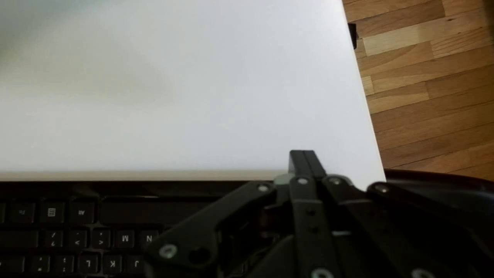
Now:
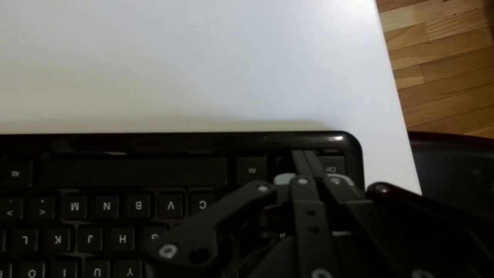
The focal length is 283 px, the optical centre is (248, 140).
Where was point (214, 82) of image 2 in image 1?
[230, 140]
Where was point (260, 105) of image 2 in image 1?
[266, 158]
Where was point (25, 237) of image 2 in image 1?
[87, 262]
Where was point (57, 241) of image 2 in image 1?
[110, 265]
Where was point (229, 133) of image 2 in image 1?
[241, 182]
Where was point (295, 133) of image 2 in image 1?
hidden
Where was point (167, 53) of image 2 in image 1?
[193, 117]
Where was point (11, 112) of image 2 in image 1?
[73, 163]
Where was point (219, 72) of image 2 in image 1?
[234, 132]
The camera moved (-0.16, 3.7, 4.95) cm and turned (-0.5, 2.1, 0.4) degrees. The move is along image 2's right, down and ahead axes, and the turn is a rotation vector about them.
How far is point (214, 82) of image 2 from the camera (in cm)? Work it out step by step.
In image 1: (230, 140)
Lens distortion: small
Corrected for the turn = (230, 140) rotated by (0.5, -2.1, -0.4) degrees = (220, 138)
Parallax in y = 138 - 82 = 56 px
Pixels from centre = 138 - 140 = -2 px
Depth = (focal length * move down - pixels from centre * move ahead) / parallax = (283 * 3.7 - (-2) * 4.95) / 56 = (1047.1 - (-9.9)) / 56 = 1057 / 56 = 18.9 cm
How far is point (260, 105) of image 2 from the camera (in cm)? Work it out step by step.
In image 1: (266, 158)
Lens distortion: small
Corrected for the turn = (266, 158) rotated by (0.5, -2.1, -0.4) degrees = (256, 155)
Parallax in y = 155 - 105 = 50 px
Pixels from centre = 155 - 140 = 15 px
Depth = (focal length * move down - pixels from centre * move ahead) / parallax = (283 * 3.7 - 15 * 4.95) / 50 = (1047.1 - 74.25) / 50 = 972.85 / 50 = 19.5 cm
